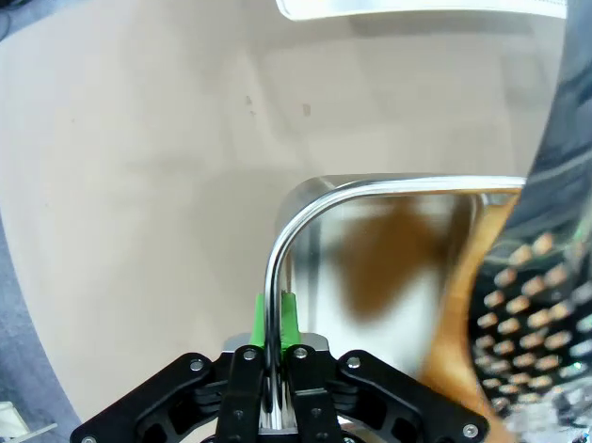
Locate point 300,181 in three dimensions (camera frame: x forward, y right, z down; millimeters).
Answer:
(341, 5, -41)

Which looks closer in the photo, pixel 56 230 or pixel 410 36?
pixel 56 230

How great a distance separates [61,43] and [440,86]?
43.6 centimetres

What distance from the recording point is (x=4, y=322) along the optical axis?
1.144m

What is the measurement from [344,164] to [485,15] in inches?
11.60

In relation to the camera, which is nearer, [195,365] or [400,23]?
[195,365]

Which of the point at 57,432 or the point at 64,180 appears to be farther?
the point at 57,432

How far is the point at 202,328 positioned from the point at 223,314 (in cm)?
2.9

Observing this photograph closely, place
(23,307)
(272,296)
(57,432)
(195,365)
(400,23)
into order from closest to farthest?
(195,365) → (272,296) → (400,23) → (23,307) → (57,432)

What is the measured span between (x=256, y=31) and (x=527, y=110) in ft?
1.186

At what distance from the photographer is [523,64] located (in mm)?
364

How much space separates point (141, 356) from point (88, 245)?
0.460ft

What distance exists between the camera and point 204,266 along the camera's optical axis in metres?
0.340

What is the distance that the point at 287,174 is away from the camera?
1.108ft

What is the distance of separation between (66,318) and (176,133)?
24.9 centimetres

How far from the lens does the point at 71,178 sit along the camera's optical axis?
0.305 meters

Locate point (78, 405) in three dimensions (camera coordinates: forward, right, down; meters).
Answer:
(0.339, -0.286, 0.243)

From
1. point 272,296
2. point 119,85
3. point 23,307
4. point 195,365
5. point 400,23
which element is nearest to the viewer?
point 195,365

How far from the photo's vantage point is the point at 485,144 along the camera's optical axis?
368mm

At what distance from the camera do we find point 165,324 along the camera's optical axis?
1.120 ft

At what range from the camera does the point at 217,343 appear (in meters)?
0.353

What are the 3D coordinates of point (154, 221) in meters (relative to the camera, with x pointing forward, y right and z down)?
(0.326, -0.143, 0.000)

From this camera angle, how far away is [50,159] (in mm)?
298
